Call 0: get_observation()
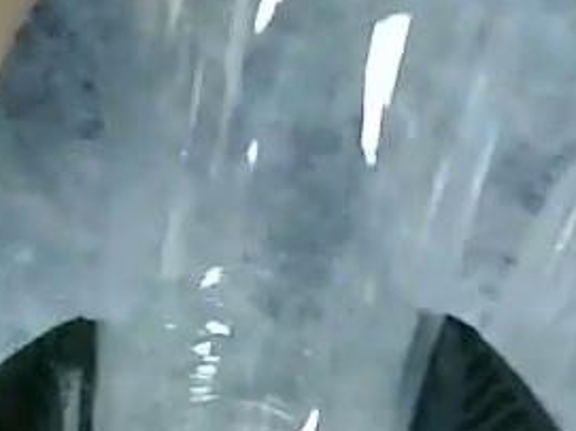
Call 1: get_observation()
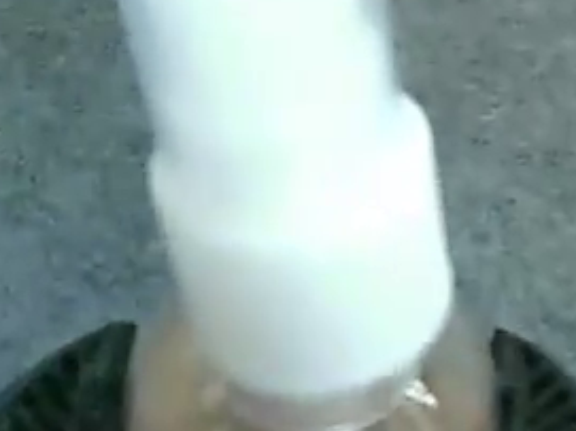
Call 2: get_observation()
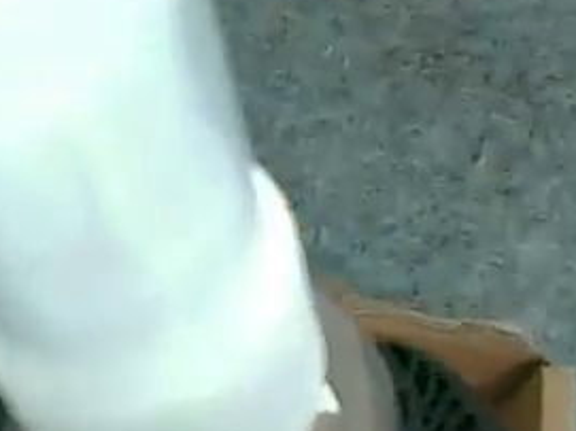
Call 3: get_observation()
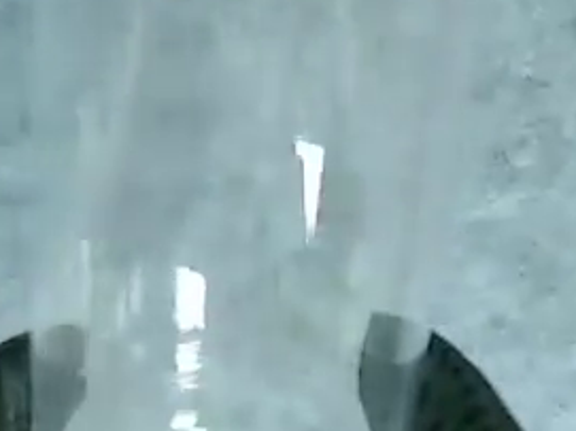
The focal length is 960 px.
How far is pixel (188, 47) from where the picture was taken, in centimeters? 14.8 cm from the camera.
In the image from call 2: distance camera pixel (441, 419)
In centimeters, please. It's 10.8 cm away.
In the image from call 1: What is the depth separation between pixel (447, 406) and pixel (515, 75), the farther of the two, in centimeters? Pixel (515, 75) sits 11.8 cm further back.
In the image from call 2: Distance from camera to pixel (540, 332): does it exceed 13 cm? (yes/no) yes
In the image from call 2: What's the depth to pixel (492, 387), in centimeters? I'd estimate 17.6 cm.
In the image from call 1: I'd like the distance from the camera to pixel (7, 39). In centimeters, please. Looks like 22.6 cm.
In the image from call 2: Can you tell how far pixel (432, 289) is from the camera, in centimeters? It's roughly 21.7 cm from the lens.
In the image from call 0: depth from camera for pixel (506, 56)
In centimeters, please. It's roughly 12.1 cm from the lens.
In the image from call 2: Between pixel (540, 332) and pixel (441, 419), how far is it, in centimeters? ~11.2 cm
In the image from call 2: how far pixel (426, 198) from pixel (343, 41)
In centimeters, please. Just about 5.1 cm.
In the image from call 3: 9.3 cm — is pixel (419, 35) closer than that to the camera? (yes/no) no
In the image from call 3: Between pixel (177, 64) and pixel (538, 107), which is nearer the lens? Pixel (177, 64).
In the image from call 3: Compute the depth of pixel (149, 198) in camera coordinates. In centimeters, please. I'd estimate 15.5 cm.
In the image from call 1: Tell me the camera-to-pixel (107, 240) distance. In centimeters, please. 20.4 cm.
